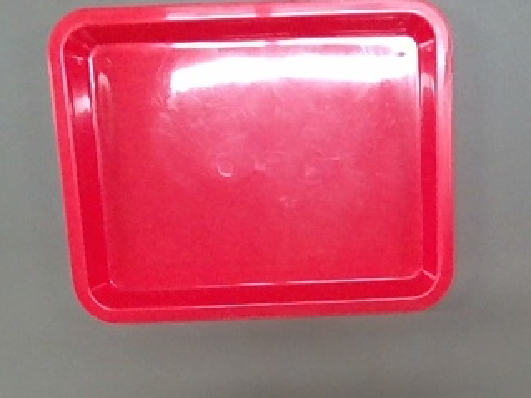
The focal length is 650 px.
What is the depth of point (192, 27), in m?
0.528
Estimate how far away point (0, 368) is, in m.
0.594
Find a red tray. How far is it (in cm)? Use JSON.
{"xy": [257, 149], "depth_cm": 56.4}
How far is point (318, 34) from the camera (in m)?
0.547
